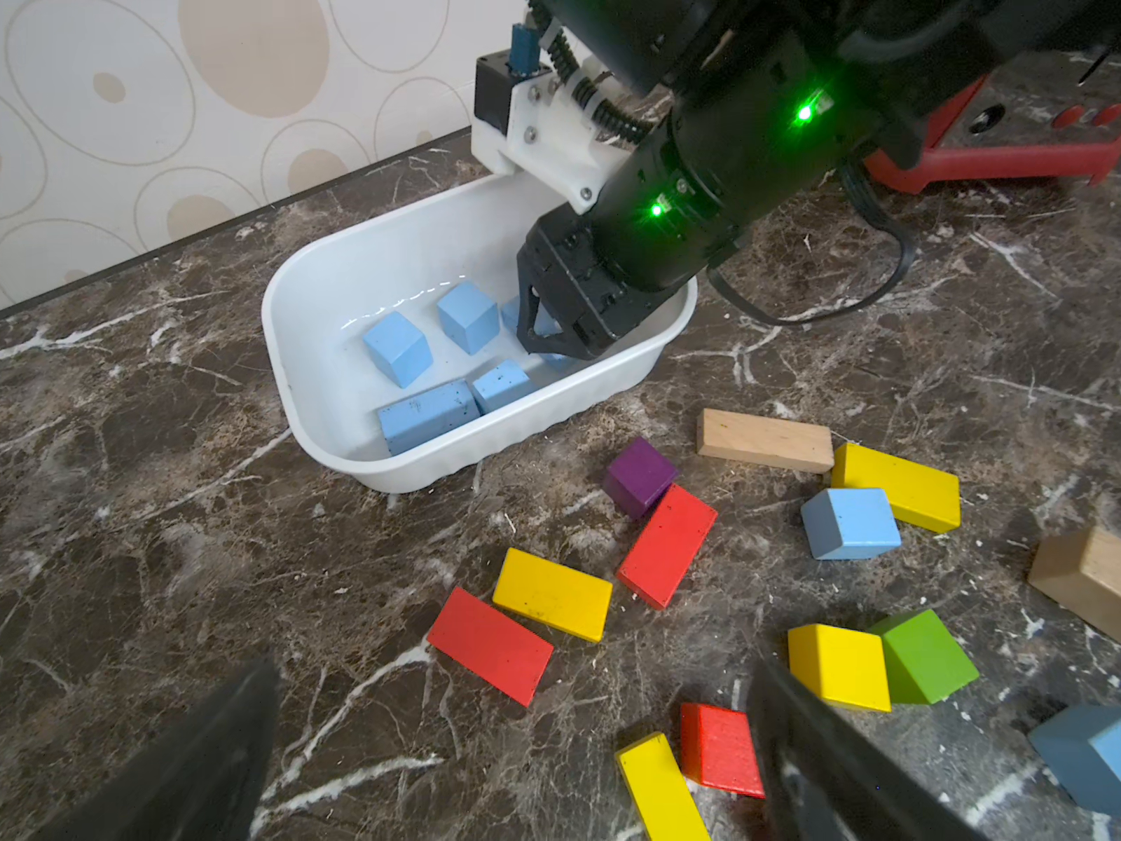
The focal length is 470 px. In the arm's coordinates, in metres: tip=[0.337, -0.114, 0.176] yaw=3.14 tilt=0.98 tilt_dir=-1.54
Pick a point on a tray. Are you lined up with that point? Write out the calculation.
Tray: pixel (428, 465)
Going straight down, the gripper lands at: (531, 695)
Offset right in the picture ≈ -0.052 m
Offset up in the picture ≈ 0.102 m
Picture right, in the arm's axes = (cos(yaw), sin(yaw)) = (cos(3.14), sin(3.14)) = (-1.000, 0.002)
Picture up, in the arm's axes = (-sin(yaw), cos(yaw)) = (-0.002, -1.000)
Move = offset right · picture right + offset up · picture up = -0.052 · (-1.000, 0.002) + 0.102 · (-0.002, -1.000) = (0.052, -0.102) m
Target = tip + move = (0.337, -0.114) + (0.052, -0.102) = (0.389, -0.216) m
Length of the move = √(0.052² + (-0.102)²) = 0.114 m
Lined up (within 0.02 m)? 0.114 ≥ 0.02, so no
